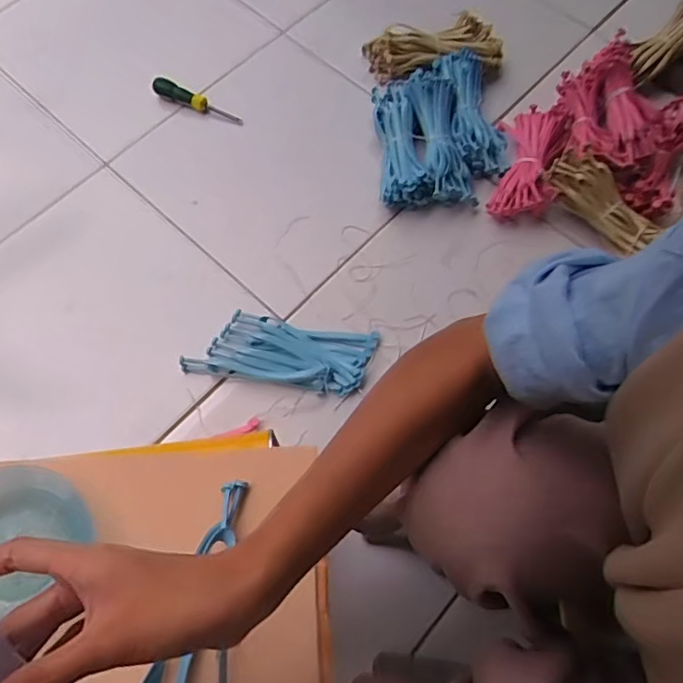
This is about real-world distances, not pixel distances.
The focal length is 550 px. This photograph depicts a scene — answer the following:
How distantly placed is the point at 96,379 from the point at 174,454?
0.326 metres

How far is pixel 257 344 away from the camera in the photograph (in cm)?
73.1

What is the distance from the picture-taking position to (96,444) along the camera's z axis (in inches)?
27.96

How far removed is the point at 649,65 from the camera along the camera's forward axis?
0.850 m

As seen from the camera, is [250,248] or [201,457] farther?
[250,248]

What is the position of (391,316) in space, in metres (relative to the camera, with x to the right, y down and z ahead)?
(0.069, -0.034, 0.756)

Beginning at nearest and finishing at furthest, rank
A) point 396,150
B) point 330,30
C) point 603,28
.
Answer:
1. point 396,150
2. point 603,28
3. point 330,30

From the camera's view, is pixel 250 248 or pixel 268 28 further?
pixel 268 28

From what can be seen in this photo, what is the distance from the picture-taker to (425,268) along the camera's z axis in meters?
0.779

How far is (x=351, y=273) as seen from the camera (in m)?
0.778

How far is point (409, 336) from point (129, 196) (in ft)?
1.511

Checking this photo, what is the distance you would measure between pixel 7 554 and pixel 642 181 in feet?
2.774

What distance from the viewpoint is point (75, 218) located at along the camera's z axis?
0.787 m

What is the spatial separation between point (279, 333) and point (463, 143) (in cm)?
39.0

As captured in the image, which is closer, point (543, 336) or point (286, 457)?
point (543, 336)

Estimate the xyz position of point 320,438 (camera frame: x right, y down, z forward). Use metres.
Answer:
(-0.027, 0.124, 0.699)

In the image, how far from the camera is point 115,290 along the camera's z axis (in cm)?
76.5

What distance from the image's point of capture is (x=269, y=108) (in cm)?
88.0

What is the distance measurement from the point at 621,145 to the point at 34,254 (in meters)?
0.838

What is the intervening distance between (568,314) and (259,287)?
0.539 meters

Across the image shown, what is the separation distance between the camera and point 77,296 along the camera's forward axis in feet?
2.487

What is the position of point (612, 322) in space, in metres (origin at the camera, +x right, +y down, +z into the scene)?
(0.133, -0.009, 0.269)

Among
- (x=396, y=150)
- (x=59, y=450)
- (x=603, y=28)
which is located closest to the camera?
(x=59, y=450)
